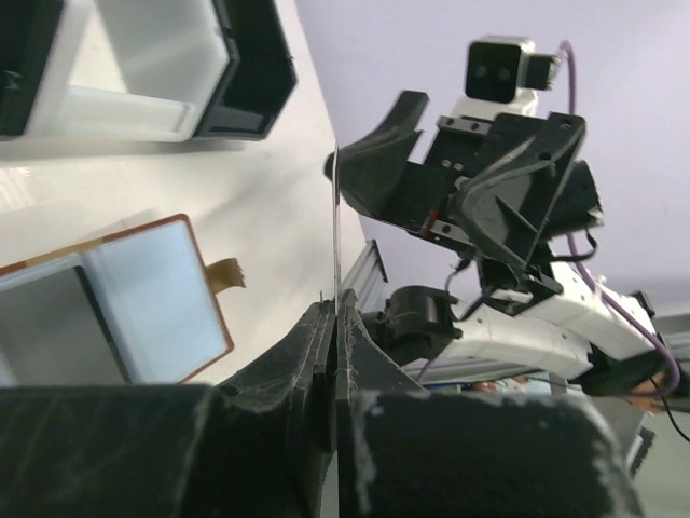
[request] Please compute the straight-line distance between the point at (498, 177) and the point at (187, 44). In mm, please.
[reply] 215mm
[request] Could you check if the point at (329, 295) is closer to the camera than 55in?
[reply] yes
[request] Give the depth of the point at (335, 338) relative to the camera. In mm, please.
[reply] 107mm
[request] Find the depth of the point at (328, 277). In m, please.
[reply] 0.579m
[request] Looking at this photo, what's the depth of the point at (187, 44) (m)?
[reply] 0.273m
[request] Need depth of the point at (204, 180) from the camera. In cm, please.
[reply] 35.5cm
